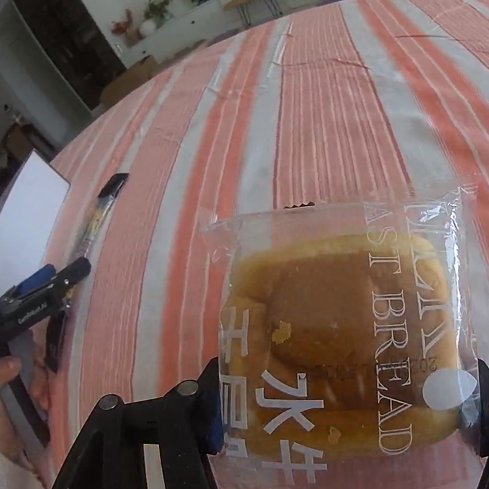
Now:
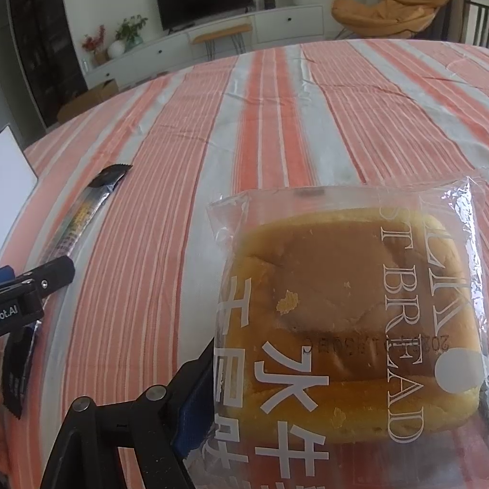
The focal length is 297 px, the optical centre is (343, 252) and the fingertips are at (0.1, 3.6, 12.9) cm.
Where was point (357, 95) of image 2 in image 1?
[312, 73]
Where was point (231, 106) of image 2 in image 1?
[206, 102]
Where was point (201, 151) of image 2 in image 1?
[174, 155]
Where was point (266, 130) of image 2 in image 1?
[223, 129]
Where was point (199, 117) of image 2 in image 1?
[181, 117]
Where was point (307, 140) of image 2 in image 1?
[248, 137]
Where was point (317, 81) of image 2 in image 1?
[284, 61]
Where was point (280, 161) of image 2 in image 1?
[220, 163]
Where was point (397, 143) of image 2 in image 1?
[324, 129]
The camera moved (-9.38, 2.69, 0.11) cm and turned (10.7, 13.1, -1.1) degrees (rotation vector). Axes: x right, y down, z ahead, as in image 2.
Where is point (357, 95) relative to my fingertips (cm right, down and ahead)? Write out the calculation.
Same point in image 1: (312, 73)
Lens distortion: large, but it has little effect on this depth
Without the rotation = (312, 73) rotated by (-10.7, -13.1, 1.1) degrees = (249, 134)
Disparity in x = 249 − 357 = -108 px
Pixels from centre = 249 − 343 = -94 px
Depth = (focal length × move right − pixels from centre × move ahead) / disparity = (297 × (-9.38) − (-94) × 0.11) / (-108) = (-2785.86 − (-10.34)) / (-108) = -2775.52 / (-108) = 25.7 cm
Right of the camera ≈ 1.3 cm
Down from the camera ≈ -15.2 cm
From the fingertips = (right, down, depth) − fingertips = (1.3, -15.2, 25.7) − (0.1, 3.6, 12.9) = (1.2, -18.8, 12.8) cm
Would the fingertips close on that exact spot? no
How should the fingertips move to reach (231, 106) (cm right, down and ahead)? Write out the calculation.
Same point in image 1: (206, 102)
Lens distortion: too large to triangulate
Estimated depth ≈ 24.7 cm
Right of the camera ≈ -10.9 cm
Down from the camera ≈ -14.2 cm
From the fingertips = (right, down, depth) − fingertips = (-10.9, -14.2, 24.7) − (0.1, 3.6, 12.9) = (-11.0, -17.8, 11.8) cm
Would the fingertips close on that exact spot? no
